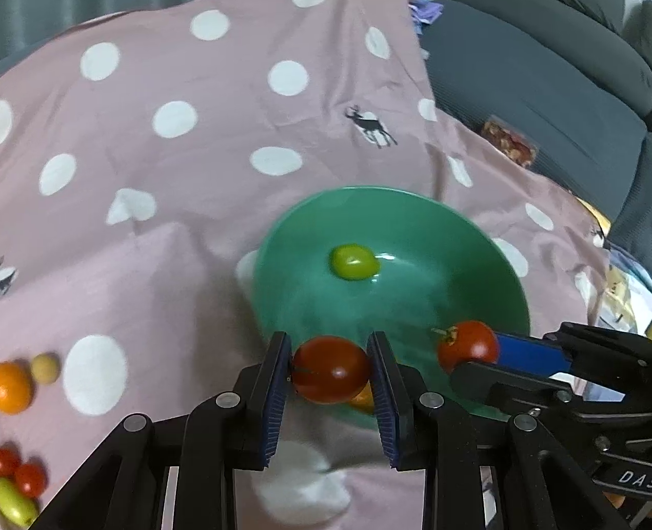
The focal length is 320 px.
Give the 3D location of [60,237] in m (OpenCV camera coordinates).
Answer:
(-0.308, -0.030, 0.270)

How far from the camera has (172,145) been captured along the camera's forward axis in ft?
1.284

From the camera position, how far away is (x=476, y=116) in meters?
0.555

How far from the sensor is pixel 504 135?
51.8cm

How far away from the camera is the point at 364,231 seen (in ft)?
0.981

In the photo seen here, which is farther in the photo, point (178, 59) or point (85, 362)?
point (178, 59)

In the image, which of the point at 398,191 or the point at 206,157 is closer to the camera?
the point at 398,191

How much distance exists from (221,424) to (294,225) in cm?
19.1

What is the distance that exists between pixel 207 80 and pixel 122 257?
1.130 feet

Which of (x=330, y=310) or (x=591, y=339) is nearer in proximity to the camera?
(x=591, y=339)

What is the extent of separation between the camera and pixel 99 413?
0.601 feet

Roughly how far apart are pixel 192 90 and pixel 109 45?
0.181 metres

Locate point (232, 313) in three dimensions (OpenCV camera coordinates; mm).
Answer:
(-70, 36, 228)

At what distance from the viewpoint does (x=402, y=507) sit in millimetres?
168

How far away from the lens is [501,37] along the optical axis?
539mm

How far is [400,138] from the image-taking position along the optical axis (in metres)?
0.517

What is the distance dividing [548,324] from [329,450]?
0.304 metres

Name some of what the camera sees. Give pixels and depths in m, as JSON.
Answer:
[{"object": "dotted cloth", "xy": [152, 62], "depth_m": 0.377}, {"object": "red tomato", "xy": [331, 367], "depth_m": 0.106}, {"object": "green bowl", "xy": [465, 259], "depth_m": 0.276}]
